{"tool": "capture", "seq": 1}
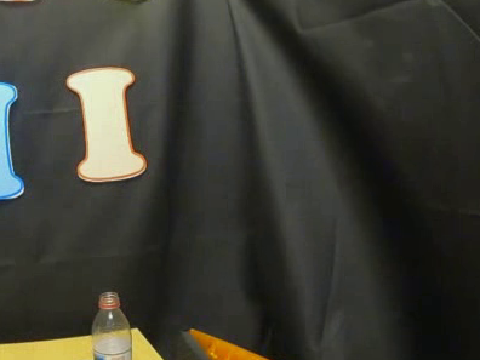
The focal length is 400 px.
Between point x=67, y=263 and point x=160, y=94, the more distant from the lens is point x=160, y=94.
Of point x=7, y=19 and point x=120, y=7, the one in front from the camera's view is point x=7, y=19.
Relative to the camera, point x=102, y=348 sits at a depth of 20 in.
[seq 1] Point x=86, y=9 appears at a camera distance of 35 in.
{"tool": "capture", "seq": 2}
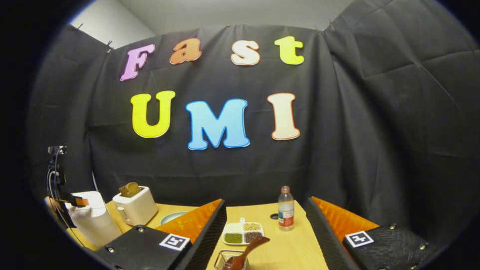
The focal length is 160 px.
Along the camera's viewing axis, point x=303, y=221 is 22 in out.
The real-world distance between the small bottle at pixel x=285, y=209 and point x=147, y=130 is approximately 36 in.
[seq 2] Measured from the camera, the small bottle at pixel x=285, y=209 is 20 in away.
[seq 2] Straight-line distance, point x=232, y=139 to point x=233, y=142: 1 in.
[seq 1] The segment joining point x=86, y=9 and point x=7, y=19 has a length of 9 in.
